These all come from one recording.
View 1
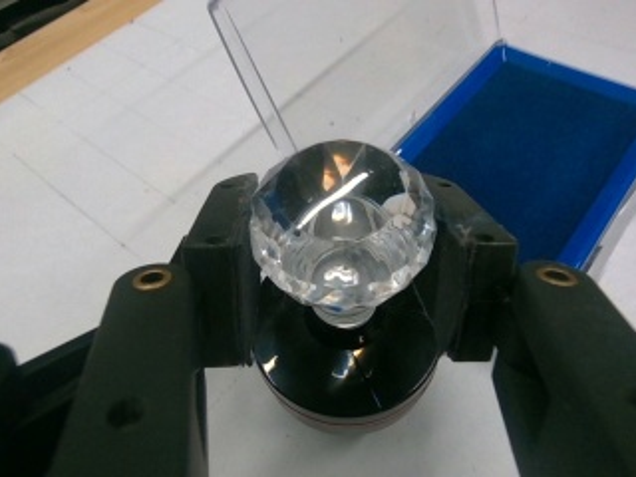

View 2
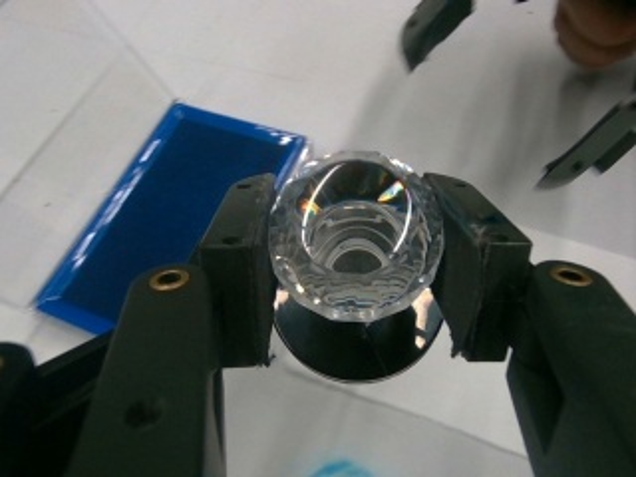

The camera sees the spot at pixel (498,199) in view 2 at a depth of 227 millimeters.
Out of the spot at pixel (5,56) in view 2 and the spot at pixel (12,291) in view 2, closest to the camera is the spot at pixel (12,291) in view 2.
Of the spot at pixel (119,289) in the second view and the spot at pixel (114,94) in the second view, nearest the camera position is the spot at pixel (119,289) in the second view.
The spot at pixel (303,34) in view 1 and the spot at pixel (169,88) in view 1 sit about 88 millimeters from each other.
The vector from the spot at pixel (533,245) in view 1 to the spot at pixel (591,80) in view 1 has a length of 98 millimeters.
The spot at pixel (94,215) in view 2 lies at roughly 218 millimeters from the camera.
